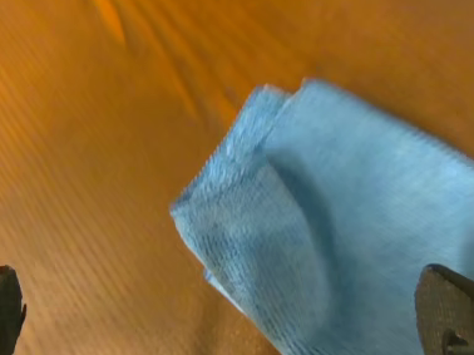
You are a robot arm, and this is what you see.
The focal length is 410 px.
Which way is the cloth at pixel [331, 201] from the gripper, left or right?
Right
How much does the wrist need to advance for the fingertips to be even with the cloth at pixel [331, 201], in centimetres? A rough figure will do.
8 centimetres
